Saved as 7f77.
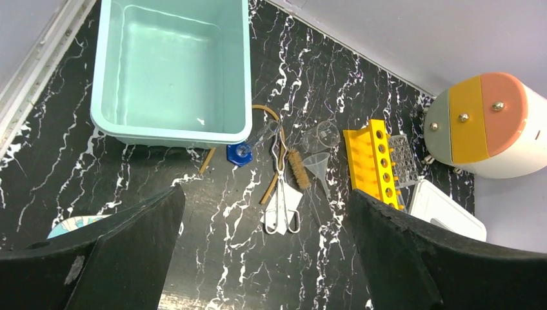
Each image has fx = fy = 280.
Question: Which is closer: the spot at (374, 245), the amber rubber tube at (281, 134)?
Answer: The spot at (374, 245)

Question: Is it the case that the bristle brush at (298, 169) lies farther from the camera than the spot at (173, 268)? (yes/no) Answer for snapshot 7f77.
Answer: Yes

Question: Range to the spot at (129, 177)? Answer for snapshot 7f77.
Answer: 471 mm

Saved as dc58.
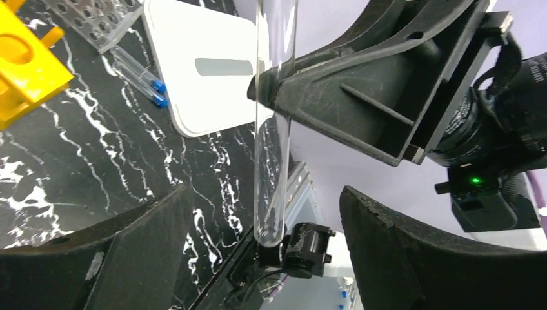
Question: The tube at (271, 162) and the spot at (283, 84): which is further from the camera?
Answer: The tube at (271, 162)

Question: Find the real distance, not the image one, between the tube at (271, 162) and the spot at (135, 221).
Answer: 69 mm

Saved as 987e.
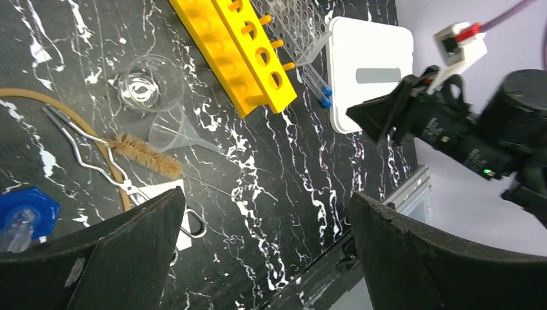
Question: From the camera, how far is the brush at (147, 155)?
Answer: 326 mm

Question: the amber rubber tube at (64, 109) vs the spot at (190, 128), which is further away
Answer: The spot at (190, 128)

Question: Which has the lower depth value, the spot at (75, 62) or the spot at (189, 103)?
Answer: The spot at (75, 62)

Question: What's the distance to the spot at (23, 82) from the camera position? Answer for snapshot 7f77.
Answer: 441 mm

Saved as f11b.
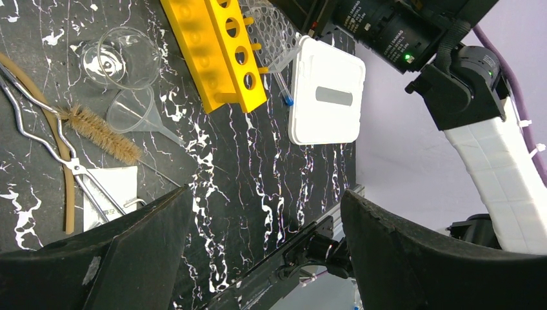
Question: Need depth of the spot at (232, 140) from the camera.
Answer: 457 mm

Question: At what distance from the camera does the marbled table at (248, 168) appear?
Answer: 494 mm

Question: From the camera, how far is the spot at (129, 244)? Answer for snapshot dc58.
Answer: 86 mm

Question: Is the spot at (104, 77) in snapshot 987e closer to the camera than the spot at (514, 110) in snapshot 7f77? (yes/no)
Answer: Yes

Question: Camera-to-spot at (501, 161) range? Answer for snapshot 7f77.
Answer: 631 mm

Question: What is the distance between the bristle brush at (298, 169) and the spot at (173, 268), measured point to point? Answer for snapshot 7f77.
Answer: 304 mm

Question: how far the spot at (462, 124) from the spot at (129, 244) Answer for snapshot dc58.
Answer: 212 mm

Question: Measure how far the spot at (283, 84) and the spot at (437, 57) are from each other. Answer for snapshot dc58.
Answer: 90 mm

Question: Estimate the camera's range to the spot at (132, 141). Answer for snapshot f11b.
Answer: 340 mm

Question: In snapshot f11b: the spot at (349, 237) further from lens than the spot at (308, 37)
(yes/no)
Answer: No

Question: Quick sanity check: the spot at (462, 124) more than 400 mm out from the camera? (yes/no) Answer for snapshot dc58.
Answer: No

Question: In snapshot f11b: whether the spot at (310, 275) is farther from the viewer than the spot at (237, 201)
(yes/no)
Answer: Yes

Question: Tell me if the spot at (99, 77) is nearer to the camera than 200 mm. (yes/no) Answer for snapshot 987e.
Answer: No

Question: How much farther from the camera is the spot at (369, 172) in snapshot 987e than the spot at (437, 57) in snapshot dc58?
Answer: 480 mm

